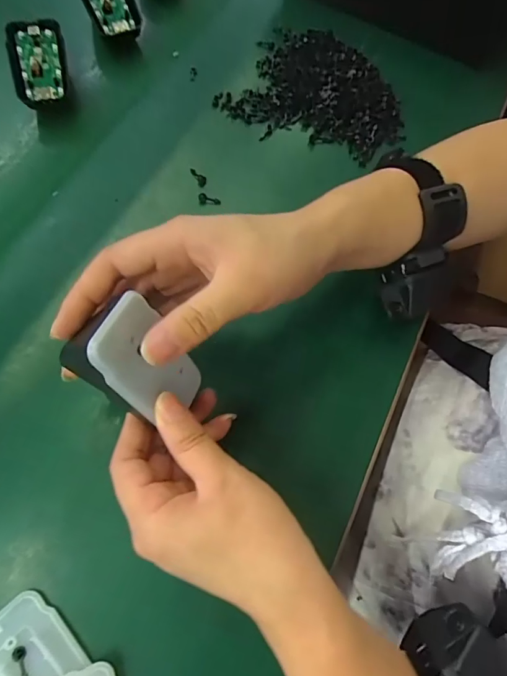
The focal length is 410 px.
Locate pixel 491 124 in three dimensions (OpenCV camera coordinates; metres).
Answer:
(0.162, -0.144, 0.290)

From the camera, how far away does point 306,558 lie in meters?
0.176

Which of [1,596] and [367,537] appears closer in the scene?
[1,596]

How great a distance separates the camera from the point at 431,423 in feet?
1.016

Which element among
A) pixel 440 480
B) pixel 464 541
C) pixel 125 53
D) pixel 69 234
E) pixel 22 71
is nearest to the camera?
pixel 464 541

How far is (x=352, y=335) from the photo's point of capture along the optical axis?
0.314 meters

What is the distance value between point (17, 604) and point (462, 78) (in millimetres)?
578

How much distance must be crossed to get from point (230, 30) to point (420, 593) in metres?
0.510

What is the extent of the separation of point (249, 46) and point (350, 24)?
0.389 feet

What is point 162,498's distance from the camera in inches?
7.41

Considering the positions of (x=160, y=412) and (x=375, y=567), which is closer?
(x=160, y=412)

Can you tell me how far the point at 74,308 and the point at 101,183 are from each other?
18.0 cm

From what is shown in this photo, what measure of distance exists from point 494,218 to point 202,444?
0.829ft

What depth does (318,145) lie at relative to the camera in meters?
0.378

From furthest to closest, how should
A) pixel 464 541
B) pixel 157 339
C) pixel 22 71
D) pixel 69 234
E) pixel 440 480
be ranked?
pixel 22 71
pixel 69 234
pixel 440 480
pixel 464 541
pixel 157 339

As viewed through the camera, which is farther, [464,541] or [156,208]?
[156,208]

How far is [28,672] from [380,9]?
592 mm

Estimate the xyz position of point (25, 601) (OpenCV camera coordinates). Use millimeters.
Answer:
(-123, 141, 216)

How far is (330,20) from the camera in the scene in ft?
1.425

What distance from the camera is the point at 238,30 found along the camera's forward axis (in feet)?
1.362

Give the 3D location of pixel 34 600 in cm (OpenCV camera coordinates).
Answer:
(-11.8, 14.2, 21.7)

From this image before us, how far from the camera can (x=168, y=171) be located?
350 millimetres

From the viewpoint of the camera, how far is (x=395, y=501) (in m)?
0.305
